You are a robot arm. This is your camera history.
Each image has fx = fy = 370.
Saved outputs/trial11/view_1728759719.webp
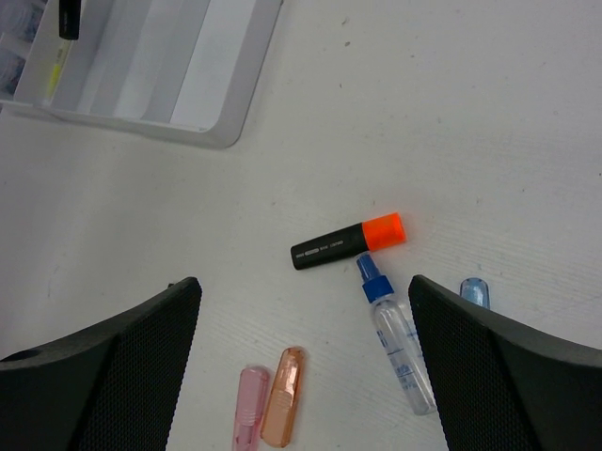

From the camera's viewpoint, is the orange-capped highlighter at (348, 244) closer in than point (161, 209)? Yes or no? yes
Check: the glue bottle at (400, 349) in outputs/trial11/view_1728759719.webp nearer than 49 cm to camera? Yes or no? yes
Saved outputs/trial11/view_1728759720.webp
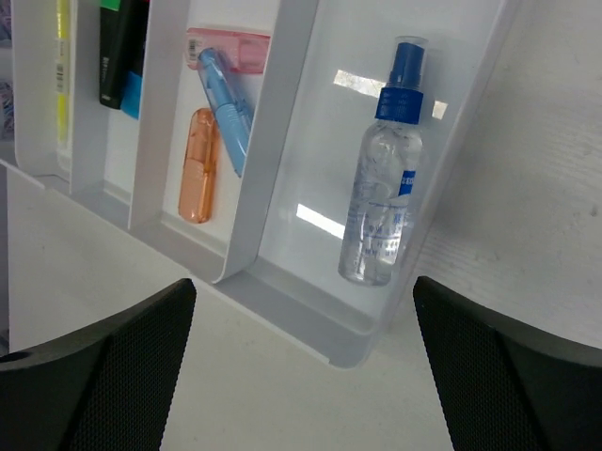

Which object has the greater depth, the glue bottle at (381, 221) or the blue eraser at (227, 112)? the blue eraser
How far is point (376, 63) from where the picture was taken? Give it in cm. approx. 20.9 cm
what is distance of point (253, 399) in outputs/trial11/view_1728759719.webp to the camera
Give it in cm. approx. 33.5 cm
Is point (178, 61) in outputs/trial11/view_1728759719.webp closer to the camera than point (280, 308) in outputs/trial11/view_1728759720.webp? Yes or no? no
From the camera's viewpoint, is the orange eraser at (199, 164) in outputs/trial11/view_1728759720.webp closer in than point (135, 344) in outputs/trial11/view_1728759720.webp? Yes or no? no
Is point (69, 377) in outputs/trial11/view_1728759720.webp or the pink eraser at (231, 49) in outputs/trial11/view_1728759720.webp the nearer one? point (69, 377) in outputs/trial11/view_1728759720.webp
